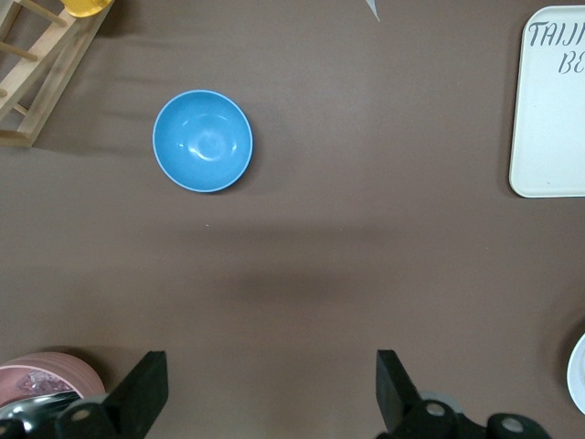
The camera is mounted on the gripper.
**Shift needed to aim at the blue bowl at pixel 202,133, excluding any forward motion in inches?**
left: 4.9, up: 6.4

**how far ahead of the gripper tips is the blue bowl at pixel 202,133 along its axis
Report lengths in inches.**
14.3

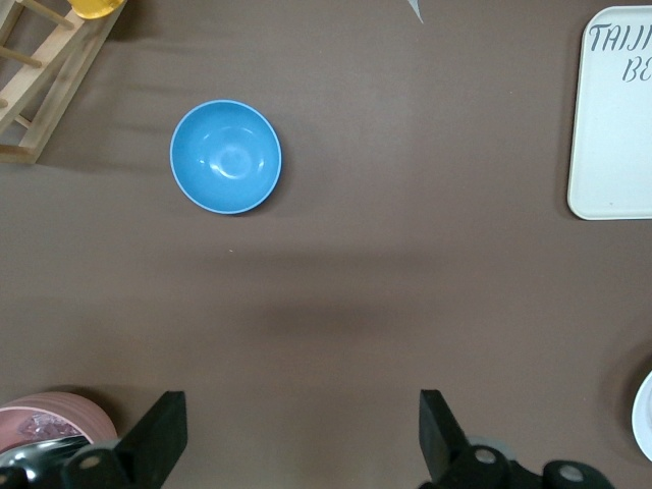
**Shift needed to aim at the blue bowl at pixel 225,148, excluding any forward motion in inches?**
left: 4.9, up: 6.4

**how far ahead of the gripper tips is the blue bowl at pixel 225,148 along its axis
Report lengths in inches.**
14.3

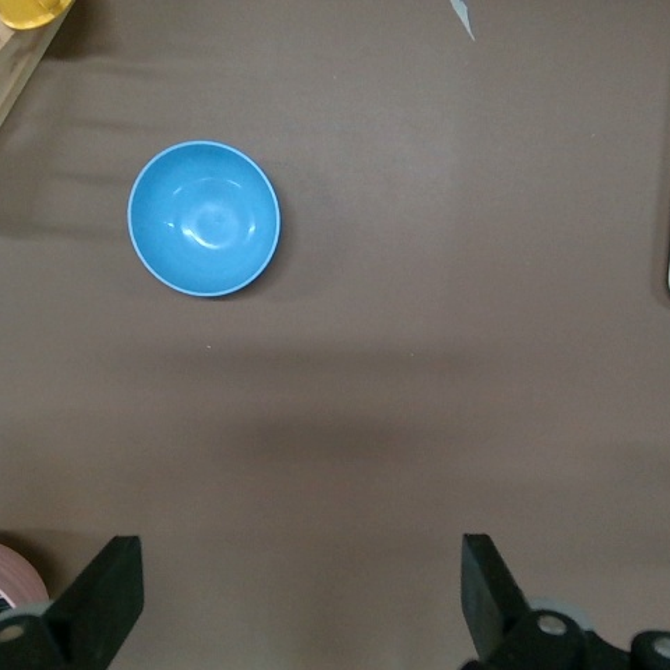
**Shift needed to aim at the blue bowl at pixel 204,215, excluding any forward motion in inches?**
left: 4.7, up: 5.9

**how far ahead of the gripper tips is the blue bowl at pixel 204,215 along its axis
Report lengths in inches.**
14.5

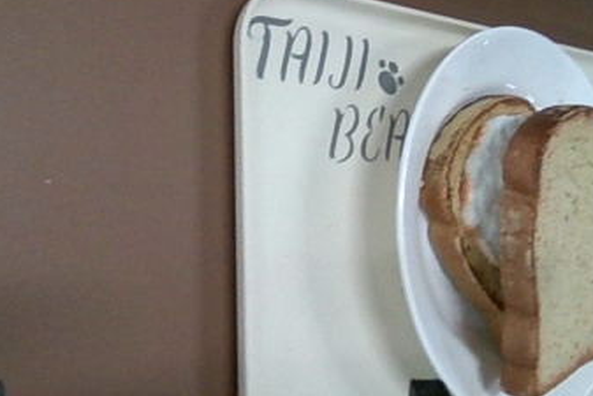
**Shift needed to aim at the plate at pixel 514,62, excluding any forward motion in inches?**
right: 6.5, up: 3.3

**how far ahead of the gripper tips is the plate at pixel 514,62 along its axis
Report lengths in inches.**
9.7

